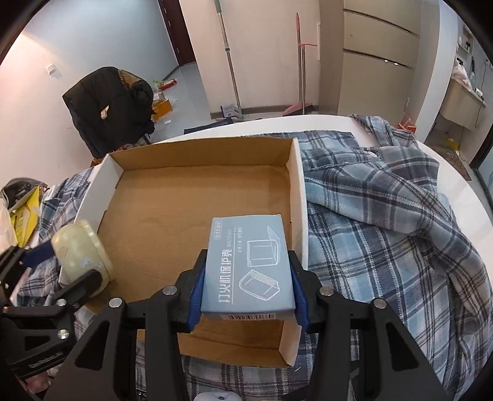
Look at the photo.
1. If the image were mistakenly rotated 180 degrees, which side of centre would the plaid shirt at (385, 216) land on, right or left?
left
2. Imagine arms parked at each side of the frame. Which arm, left or right, would need to stretch more to reach the plaid shirt at (385, 216)?
left
